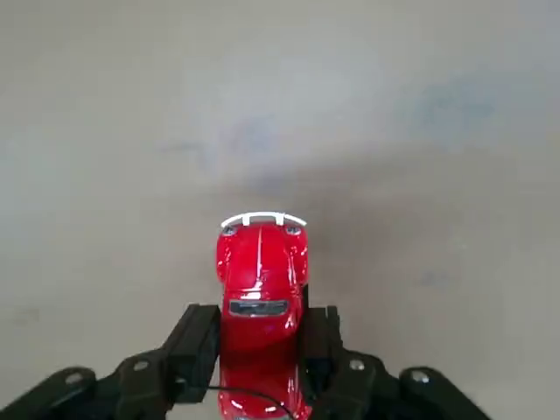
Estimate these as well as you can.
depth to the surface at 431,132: 35.8 centimeters
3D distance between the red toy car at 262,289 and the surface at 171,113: 29.2 centimeters
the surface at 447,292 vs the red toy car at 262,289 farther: The surface at 447,292
